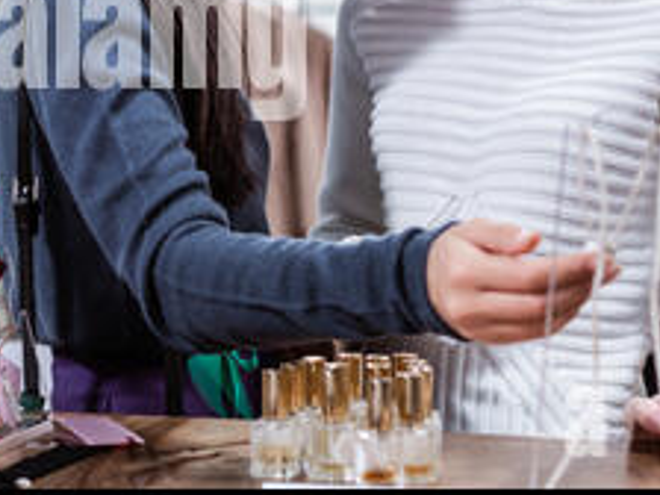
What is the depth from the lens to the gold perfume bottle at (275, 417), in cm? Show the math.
Edge pixels: (276, 368), (275, 481)
Physical size across the line of sight ≈ 8.7 cm
Size in pixels = sqrt((276 - 275)^2 + (481 - 368)^2) = 113 px
Focal length ≈ 1440 px
Depth = focal length * physical size / size in pixels = 1440 * 8.7 / 113 = 110.9 cm
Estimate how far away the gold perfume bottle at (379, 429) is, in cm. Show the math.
Edge pixels: (376, 375), (376, 485)
Physical size across the line of sight ≈ 8.3 cm
Size in pixels = 485 - 375 = 110 px
Depth = focal length * physical size / size in pixels = 1440 * 8.3 / 110 = 108.7 cm
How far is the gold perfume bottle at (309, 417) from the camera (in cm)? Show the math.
Edge pixels: (311, 355), (311, 480)
Physical size across the line of sight ≈ 9.6 cm
Size in pixels = 480 - 355 = 125 px
Depth = focal length * physical size / size in pixels = 1440 * 9.6 / 125 = 110.6 cm
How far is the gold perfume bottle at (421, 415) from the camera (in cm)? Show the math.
Edge pixels: (417, 361), (421, 484)
Physical size across the line of sight ≈ 9.3 cm
Size in pixels = sqrt((421 - 417)^2 + (484 - 361)^2) = 123 px
Depth = focal length * physical size / size in pixels = 1440 * 9.3 / 123 = 108.9 cm
